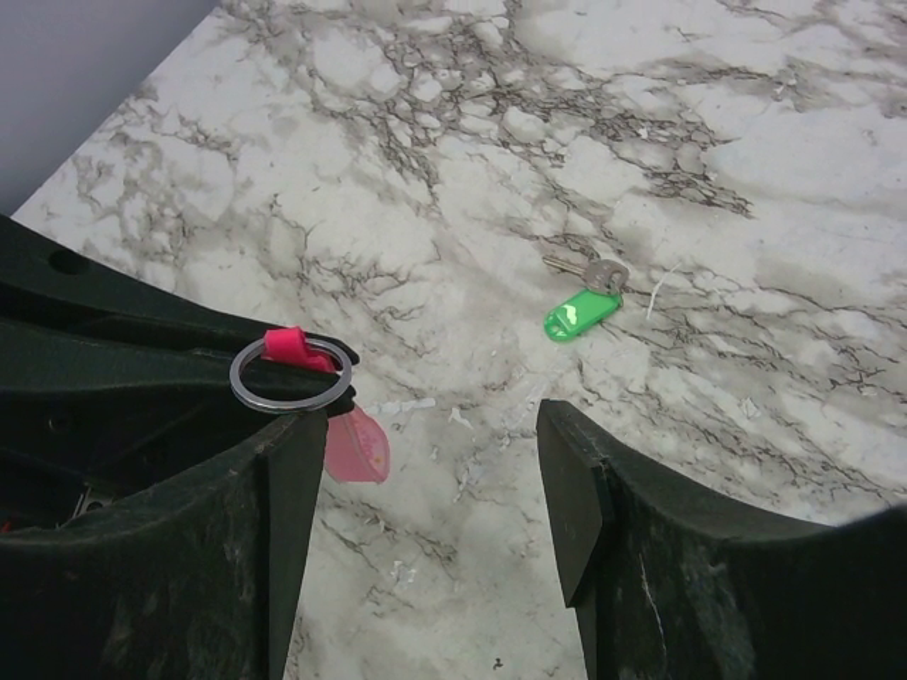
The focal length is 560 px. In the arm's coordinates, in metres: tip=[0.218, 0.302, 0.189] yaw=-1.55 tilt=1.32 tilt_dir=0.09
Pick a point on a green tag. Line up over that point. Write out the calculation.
Green tag: at (587, 308)
Going straight down, the gripper lands at: (530, 503)
Offset right in the image ≈ 0.042 m
Offset up in the image ≈ 0.109 m
Image right, in the arm's axes = (cos(yaw), sin(yaw)) = (cos(-1.55), sin(-1.55)) = (0.021, -1.000)
Image up, in the arm's axes = (-sin(yaw), cos(yaw)) = (1.000, 0.021)
Move = offset right × image right + offset up × image up = 0.042 × (0.021, -1.000) + 0.109 × (1.000, 0.021) = (0.110, -0.040) m
Goal = tip + move = (0.218, 0.302) + (0.110, -0.040) = (0.328, 0.262) m
Distance to move = √(0.110² + (-0.040)²) = 0.117 m
Lined up before the move (within 0.02 m)? 0.117 ≥ 0.02, so no
